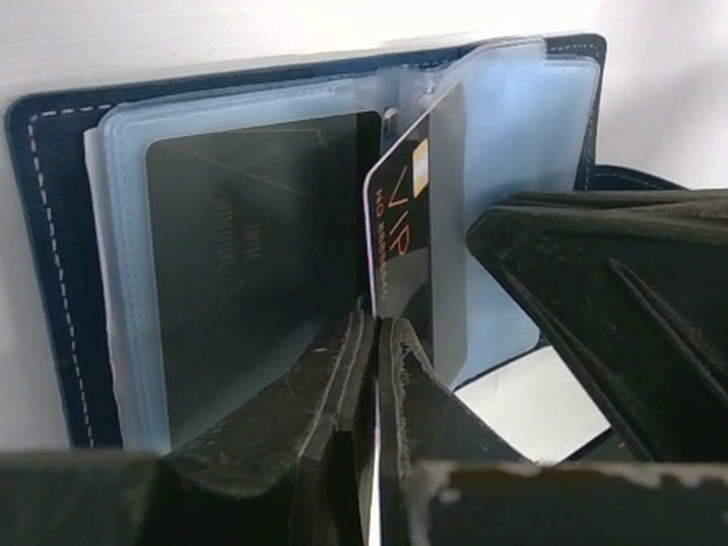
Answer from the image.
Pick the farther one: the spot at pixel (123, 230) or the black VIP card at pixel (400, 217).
the black VIP card at pixel (400, 217)
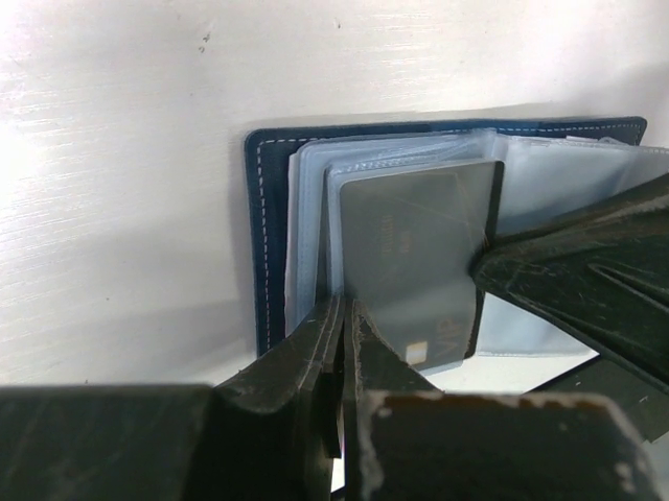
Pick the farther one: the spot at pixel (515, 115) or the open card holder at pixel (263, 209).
the spot at pixel (515, 115)
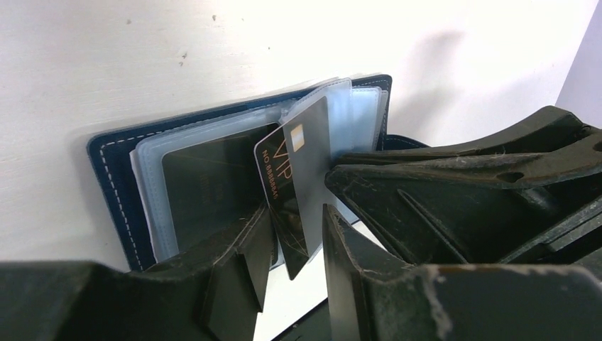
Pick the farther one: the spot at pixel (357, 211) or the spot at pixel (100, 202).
the spot at pixel (357, 211)
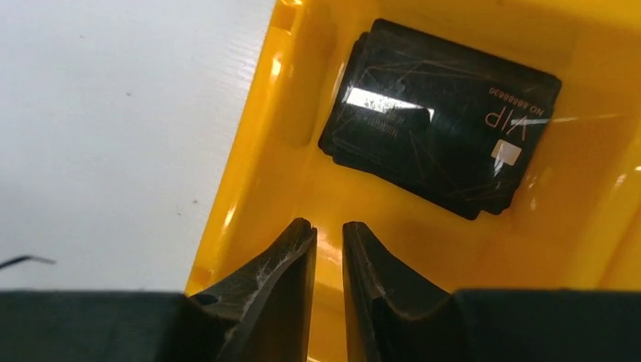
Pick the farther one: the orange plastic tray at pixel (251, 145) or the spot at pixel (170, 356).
the orange plastic tray at pixel (251, 145)
